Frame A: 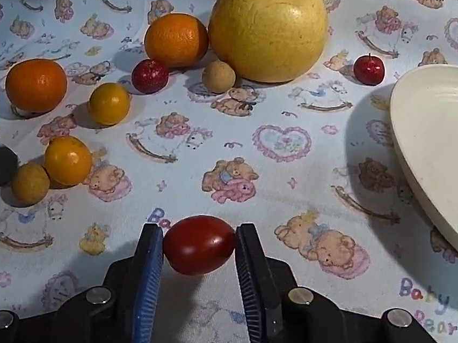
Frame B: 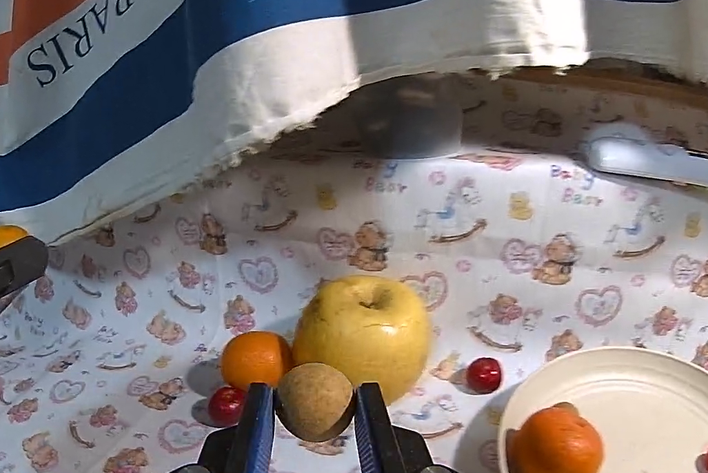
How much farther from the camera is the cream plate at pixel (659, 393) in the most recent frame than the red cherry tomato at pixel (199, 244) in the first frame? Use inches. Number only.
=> 3.7
